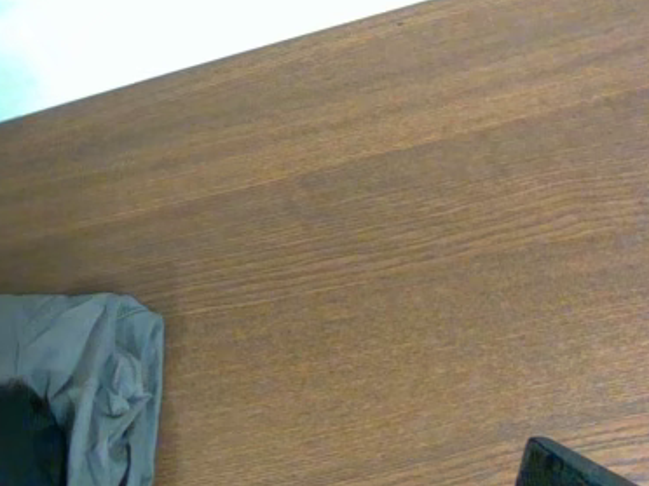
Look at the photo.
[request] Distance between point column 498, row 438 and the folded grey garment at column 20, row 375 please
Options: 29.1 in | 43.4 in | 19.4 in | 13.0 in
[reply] 13.0 in
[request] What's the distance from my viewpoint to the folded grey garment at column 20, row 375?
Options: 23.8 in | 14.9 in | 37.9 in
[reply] 14.9 in
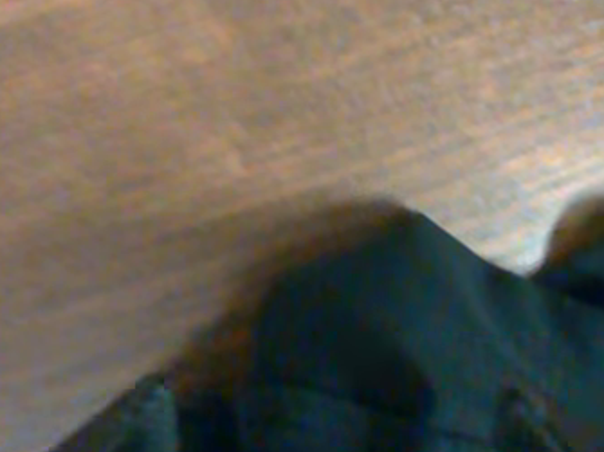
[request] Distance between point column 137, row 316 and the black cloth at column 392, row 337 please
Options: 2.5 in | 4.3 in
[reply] 2.5 in
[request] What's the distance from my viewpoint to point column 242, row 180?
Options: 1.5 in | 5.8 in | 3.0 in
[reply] 5.8 in
